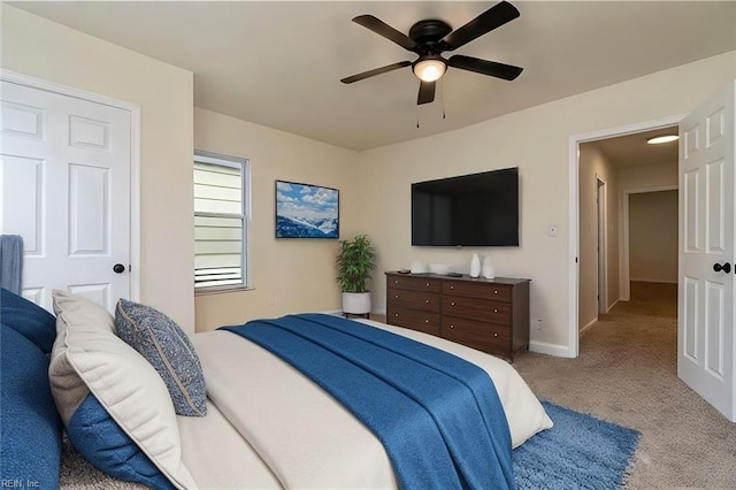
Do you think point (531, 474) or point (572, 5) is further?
point (572, 5)

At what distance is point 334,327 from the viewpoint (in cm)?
200

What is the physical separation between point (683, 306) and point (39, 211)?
4667mm

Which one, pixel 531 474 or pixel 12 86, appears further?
pixel 12 86

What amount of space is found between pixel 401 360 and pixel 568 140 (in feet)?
9.82

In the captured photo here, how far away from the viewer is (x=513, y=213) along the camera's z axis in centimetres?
364

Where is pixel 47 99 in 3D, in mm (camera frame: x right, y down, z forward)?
(-2096, -952, 2283)

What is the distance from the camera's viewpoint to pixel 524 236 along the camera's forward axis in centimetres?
368

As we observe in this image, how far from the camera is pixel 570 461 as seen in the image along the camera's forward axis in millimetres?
1659

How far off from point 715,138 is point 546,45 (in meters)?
1.28

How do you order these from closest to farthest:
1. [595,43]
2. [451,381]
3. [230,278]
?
[451,381]
[595,43]
[230,278]

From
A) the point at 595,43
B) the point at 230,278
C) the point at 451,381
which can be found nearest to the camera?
the point at 451,381

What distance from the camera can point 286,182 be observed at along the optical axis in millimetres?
4418

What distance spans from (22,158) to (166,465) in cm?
244

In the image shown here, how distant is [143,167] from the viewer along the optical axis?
2.66 metres

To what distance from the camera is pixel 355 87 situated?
3.14 m

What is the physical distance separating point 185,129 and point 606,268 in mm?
6097

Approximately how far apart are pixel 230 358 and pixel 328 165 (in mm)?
3743

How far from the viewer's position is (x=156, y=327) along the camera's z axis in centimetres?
117

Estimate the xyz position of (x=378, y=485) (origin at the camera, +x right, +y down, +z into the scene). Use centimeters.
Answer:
(3, 66, 95)

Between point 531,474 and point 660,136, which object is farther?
point 660,136

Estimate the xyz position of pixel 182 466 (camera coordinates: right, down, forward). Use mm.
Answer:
(-440, 525, 827)

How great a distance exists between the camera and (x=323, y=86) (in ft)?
10.3
